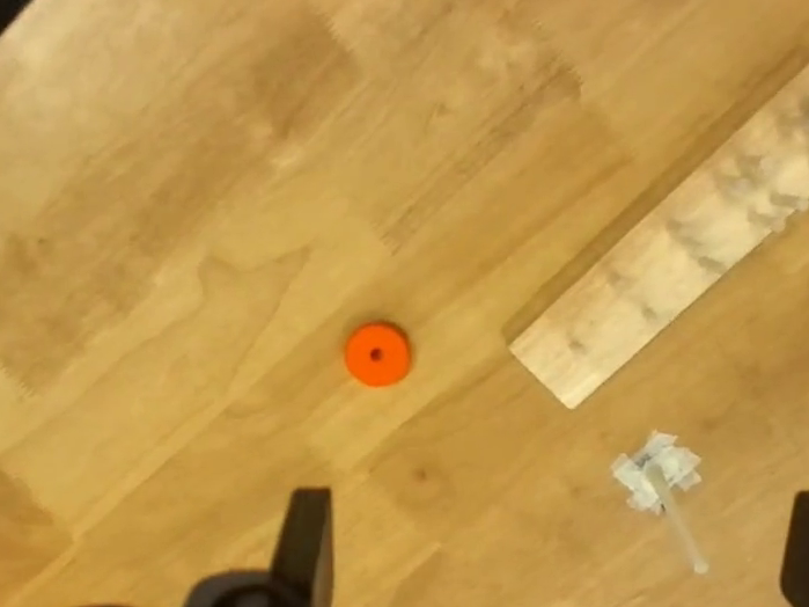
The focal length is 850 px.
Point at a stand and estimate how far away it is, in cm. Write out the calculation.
Position in the image: (697, 232)
Opposite edges: (662, 199), (727, 271)
Apparent size = √((727 − 662)² + (271 − 199)²) = 97 px
Physical size ≈ 5.4 cm
Depth = focal length × physical size / apparent size = 850 × 5.4 / 97 = 47.3 cm
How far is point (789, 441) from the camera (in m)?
0.50
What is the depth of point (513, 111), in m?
0.45
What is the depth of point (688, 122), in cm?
45.1
